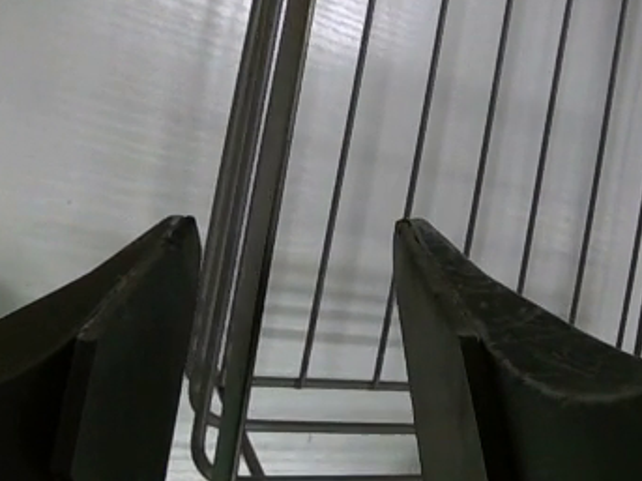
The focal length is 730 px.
Prompt: How far forward is the rack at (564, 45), measured from the fingertips along where the gripper points? Answer in millimeters. Roughly is fine. Answer in a sentence.
Response: The forward distance from the fingertips along the tool axis to the rack is 157 millimetres.

Prompt: Operator check: the rack left or right of TCP? Answer in a sentence.
Response: Relative to the end effector, the rack falls on the right.

